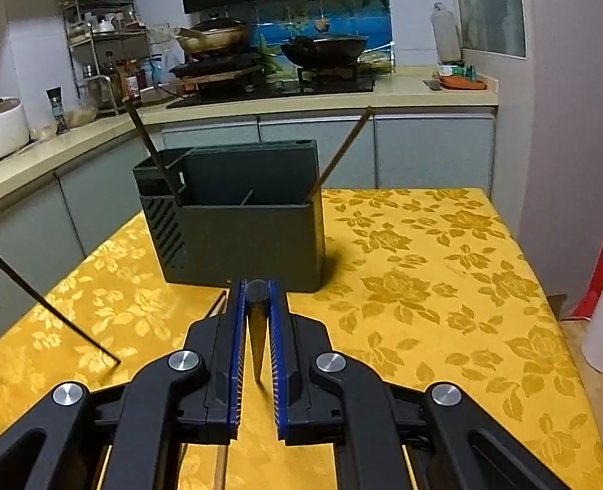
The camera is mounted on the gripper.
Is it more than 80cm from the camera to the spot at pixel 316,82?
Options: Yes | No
Yes
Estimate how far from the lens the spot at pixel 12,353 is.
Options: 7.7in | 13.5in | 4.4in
13.5in
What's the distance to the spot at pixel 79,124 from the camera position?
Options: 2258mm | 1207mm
1207mm
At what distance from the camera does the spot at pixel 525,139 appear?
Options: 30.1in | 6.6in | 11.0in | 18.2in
30.1in
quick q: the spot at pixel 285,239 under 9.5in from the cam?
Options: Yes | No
No
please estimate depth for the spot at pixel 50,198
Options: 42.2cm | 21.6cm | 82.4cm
82.4cm
